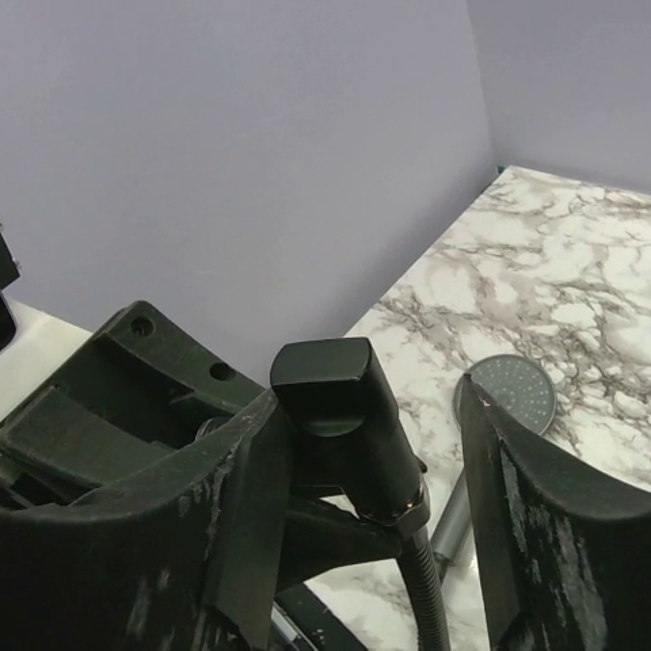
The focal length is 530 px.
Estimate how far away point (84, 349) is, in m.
0.19
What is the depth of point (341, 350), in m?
0.12
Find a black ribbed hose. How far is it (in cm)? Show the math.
Location: (417, 566)
Opposite edges: (408, 596), (440, 587)
Span in the image = √((440 − 408)² + (596 − 587)²) = 33 px
Actual span ≈ 1.3 cm
Depth = focal length × actual span ÷ span in the image = 530 × 1.3 ÷ 33 = 20.9 cm
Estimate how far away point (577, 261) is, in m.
0.75
